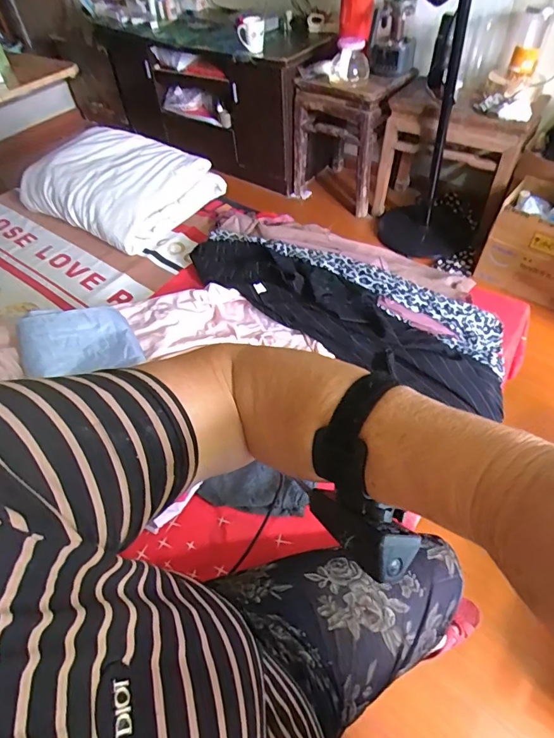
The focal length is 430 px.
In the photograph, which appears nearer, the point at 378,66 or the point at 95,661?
the point at 95,661

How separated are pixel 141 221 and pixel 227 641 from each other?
1084 mm

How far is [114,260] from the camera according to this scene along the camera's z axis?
112.9 cm

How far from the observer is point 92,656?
0.684 ft

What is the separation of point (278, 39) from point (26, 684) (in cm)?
258.2

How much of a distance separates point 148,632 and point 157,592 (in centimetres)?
2.7

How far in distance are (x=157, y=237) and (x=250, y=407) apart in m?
1.011

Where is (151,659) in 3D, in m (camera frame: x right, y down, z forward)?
(-0.068, 0.156, 0.234)

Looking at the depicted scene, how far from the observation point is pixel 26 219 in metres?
1.265

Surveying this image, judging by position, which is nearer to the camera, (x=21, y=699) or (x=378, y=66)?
(x=21, y=699)

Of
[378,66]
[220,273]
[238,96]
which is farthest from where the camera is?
[238,96]

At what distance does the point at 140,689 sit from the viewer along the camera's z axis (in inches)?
8.71

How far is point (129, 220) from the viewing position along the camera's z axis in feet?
3.680

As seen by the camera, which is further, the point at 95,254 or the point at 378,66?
the point at 378,66

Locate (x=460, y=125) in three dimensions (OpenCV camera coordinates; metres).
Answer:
(0.725, -0.966, 1.720)

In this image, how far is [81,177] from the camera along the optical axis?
1.159m

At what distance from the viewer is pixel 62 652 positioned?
19.5 centimetres

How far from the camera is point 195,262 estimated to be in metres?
1.078

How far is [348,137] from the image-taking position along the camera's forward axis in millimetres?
2059

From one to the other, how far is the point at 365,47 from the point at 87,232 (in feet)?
4.928

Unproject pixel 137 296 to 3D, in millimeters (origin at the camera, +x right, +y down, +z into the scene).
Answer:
(-335, -175, 1041)

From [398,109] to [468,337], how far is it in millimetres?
1438

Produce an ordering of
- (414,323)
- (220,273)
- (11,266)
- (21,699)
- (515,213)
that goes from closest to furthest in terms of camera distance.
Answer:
(21,699) → (414,323) → (220,273) → (11,266) → (515,213)
